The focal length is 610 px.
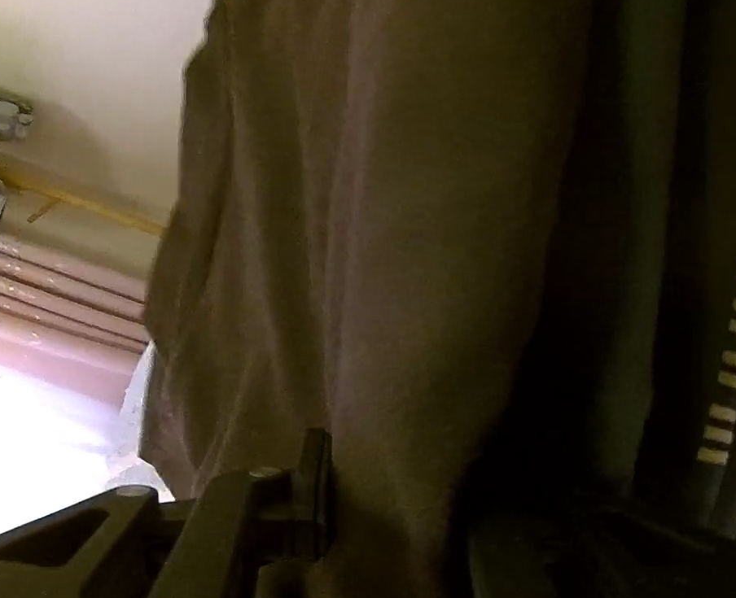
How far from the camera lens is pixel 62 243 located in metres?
1.761

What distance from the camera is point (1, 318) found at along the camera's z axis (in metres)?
1.537

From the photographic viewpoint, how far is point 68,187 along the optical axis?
6.088 feet

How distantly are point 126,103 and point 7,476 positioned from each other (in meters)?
1.150

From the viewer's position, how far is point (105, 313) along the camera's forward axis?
177.1 centimetres

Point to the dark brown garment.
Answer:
(366, 172)

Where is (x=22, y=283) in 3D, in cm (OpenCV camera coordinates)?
(-102.3, -5.2, 160.8)

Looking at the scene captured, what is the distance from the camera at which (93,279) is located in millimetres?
1770

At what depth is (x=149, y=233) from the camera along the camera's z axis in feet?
6.643

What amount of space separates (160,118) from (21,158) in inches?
20.34

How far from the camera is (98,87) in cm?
156.8

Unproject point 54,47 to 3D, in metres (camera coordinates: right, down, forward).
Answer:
(-0.861, -0.699, 1.424)

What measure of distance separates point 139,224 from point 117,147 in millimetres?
303

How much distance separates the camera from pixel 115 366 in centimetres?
173.0

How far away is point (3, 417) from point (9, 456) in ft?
0.374
